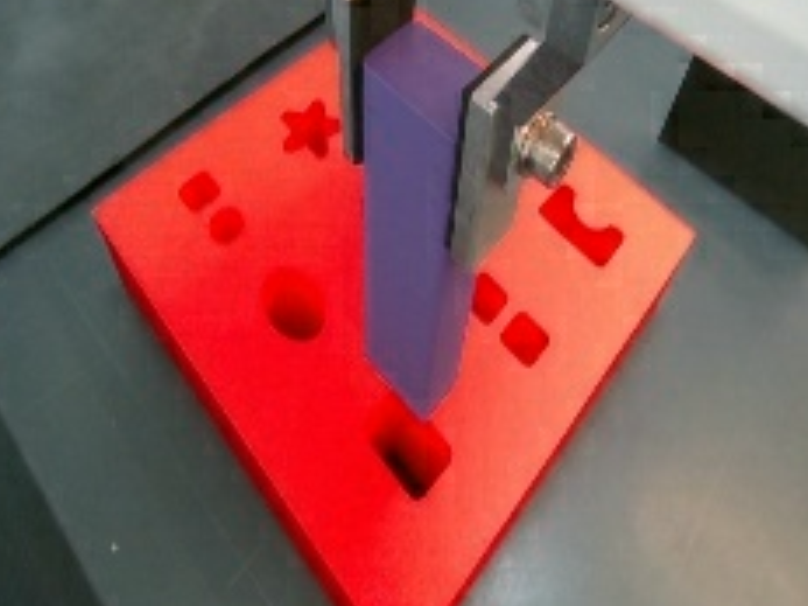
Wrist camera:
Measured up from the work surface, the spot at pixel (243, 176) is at 1.9 in.
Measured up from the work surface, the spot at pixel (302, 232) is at 1.9 in.
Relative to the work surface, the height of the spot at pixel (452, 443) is 1.9 in.
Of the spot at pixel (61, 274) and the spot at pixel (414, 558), the spot at pixel (61, 274) is lower.
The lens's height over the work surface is 10.4 in.
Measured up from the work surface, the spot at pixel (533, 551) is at 0.0 in.
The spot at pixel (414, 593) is 1.9 in above the work surface.
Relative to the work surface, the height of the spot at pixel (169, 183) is 1.9 in.
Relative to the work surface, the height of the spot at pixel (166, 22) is 1.6 in.
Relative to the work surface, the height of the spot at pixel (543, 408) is 1.9 in.
